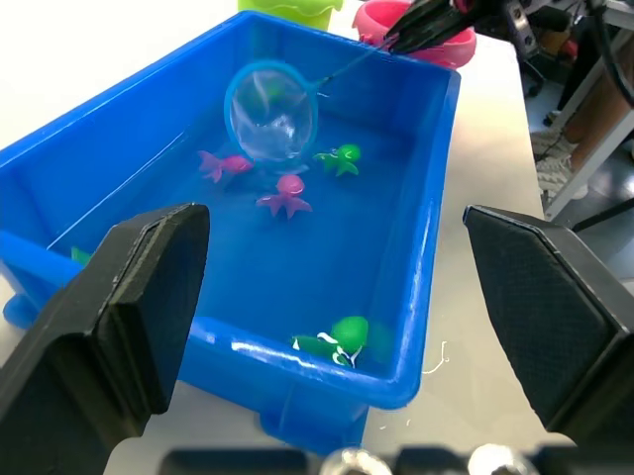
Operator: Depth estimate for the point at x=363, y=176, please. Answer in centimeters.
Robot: It's about 29.6 centimeters away.
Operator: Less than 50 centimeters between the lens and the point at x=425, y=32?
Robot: yes
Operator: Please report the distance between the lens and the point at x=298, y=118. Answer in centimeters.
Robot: I'd say 27.4 centimeters.
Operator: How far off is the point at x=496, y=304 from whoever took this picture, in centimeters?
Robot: 8.6 centimeters from the camera.
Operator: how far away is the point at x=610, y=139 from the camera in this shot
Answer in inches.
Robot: About 44.5 inches.
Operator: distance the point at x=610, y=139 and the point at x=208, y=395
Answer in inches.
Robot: 53.8 inches
